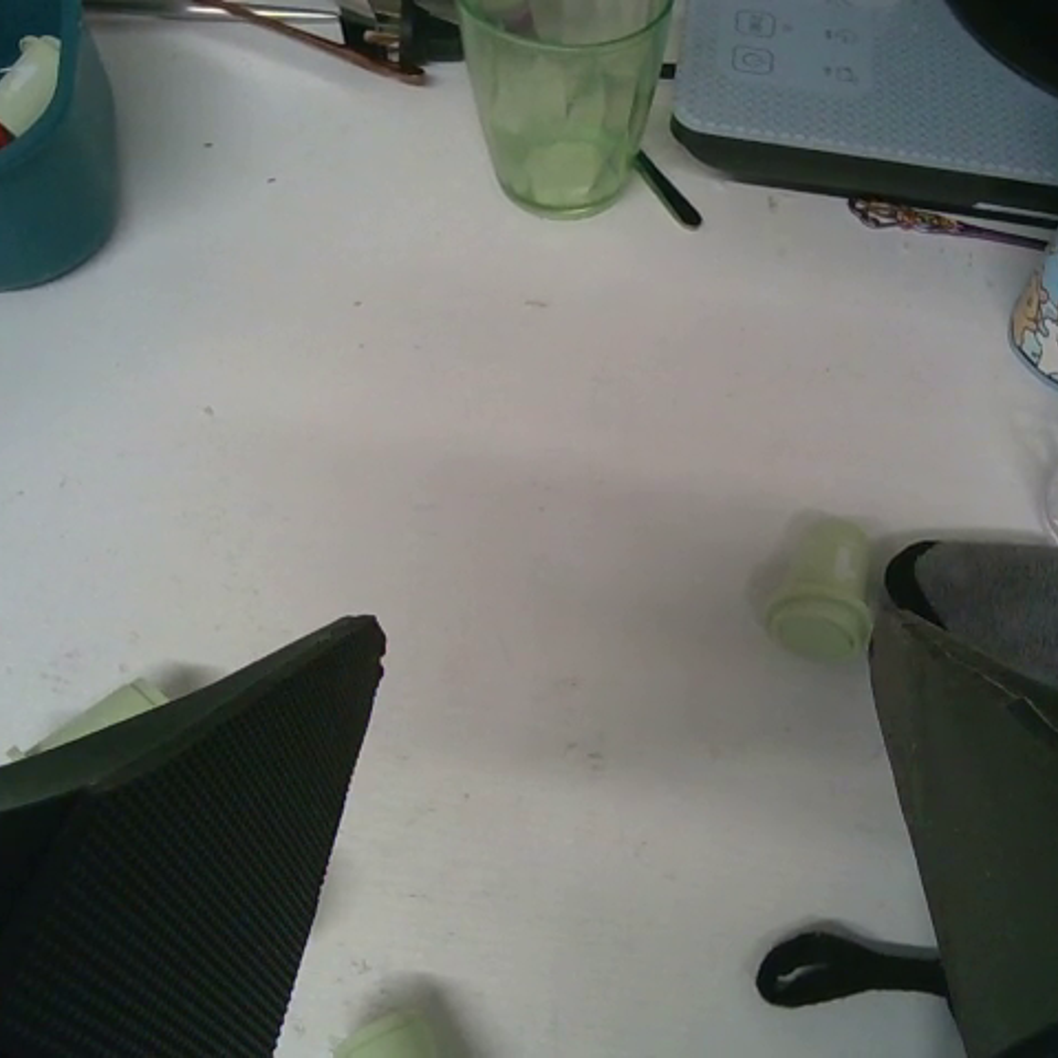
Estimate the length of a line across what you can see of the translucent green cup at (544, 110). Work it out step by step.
Real span ≈ 6.8 cm
Edge pixels: (477, 110), (649, 110)
Span in the image = 649 − 477 = 172 px
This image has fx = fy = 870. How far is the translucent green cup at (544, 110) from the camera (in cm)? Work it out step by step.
Distance = focal length × real span / span in the image = 870 × 6.8 / 172 = 34.4 cm
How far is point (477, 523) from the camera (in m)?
0.31
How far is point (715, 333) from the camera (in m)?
0.36
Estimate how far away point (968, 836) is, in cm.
10.7
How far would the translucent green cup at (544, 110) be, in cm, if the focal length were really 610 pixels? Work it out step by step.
Distance = focal length × real span / span in the image = 610 × 6.8 / 172 = 24.1 cm
